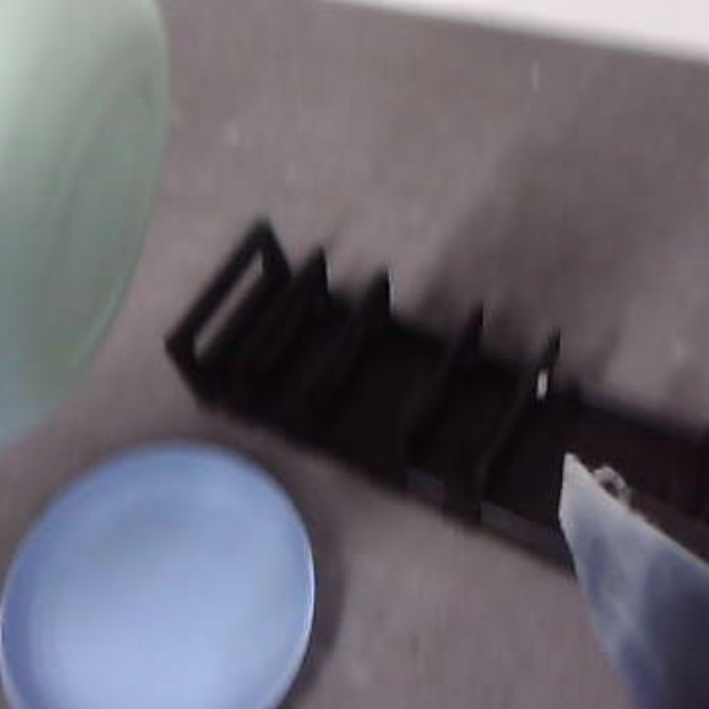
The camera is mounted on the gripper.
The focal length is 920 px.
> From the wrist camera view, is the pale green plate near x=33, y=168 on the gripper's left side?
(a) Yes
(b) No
(a) Yes
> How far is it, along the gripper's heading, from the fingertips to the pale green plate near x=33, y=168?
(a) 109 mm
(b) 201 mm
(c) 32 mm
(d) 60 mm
(b) 201 mm
